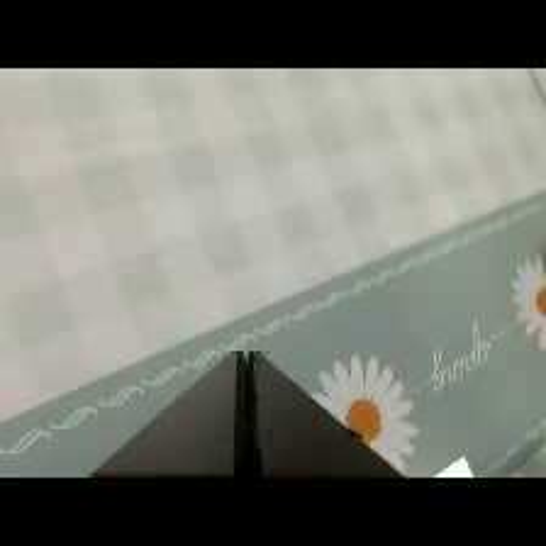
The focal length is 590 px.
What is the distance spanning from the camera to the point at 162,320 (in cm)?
43.7

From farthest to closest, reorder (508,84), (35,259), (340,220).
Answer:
(508,84) → (340,220) → (35,259)

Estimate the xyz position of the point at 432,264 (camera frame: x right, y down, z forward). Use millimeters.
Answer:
(180, -18, 591)

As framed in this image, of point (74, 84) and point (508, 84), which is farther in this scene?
point (508, 84)

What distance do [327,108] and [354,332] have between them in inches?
8.55

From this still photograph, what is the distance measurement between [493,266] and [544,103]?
266 millimetres

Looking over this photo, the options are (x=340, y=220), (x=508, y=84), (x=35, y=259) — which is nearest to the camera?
(x=35, y=259)

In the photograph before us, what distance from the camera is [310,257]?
51.7 centimetres

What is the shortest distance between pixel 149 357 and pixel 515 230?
0.46m

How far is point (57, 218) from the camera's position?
41.3 cm

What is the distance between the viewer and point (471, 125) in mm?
669

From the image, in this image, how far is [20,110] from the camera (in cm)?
41.6

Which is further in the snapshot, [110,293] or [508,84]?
[508,84]

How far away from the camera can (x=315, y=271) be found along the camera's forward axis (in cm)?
51.6

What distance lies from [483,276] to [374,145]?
0.18 metres

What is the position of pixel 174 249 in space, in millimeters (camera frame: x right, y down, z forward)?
(-62, -25, 453)

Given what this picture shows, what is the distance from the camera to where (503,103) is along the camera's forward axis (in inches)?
27.85

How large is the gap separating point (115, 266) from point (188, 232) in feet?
0.22

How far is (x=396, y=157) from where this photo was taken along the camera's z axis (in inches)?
23.49

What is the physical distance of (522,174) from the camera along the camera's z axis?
69.6 cm

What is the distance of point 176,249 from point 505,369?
37.3cm

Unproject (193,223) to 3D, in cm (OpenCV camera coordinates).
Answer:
(-4.8, -4.7, 46.6)

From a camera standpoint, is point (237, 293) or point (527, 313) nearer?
point (237, 293)
